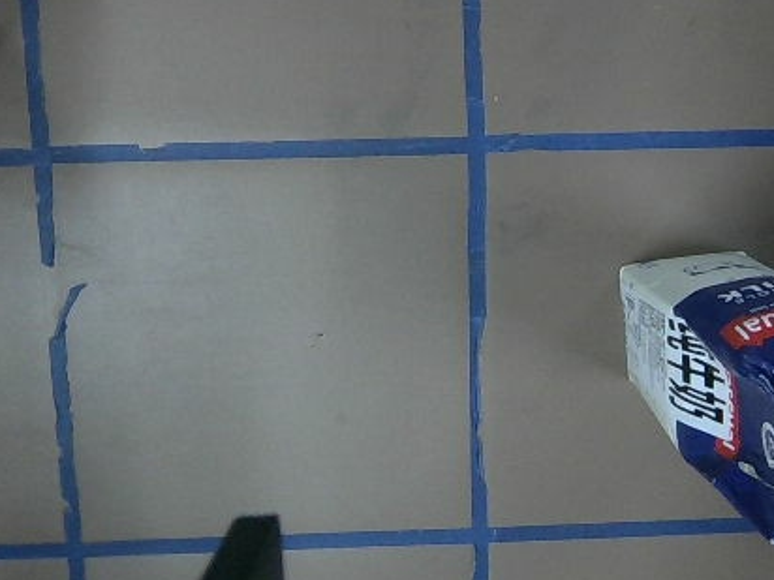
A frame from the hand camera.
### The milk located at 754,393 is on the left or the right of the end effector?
right

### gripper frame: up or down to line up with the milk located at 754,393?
down

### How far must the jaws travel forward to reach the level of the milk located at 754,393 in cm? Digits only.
18.6

